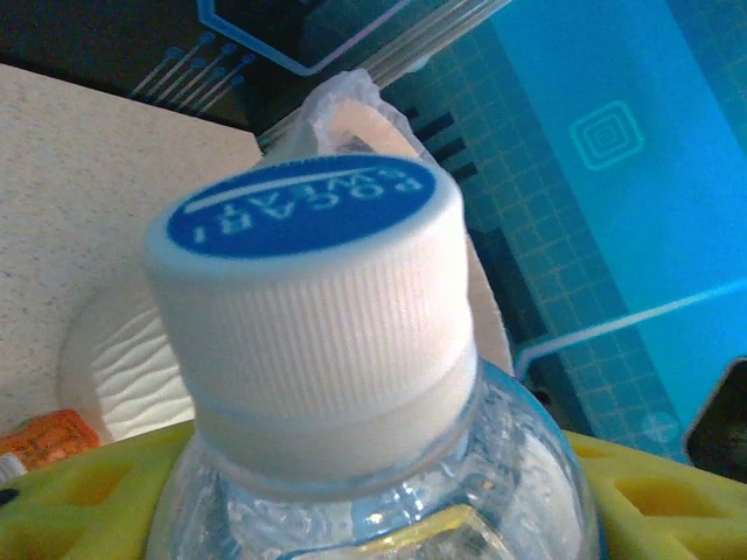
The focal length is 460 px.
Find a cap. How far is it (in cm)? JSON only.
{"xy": [307, 277], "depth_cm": 4.7}
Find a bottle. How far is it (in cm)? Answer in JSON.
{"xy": [358, 434], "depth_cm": 5.2}
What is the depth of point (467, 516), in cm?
5.3
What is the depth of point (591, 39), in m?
0.605
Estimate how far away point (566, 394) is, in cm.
67.5
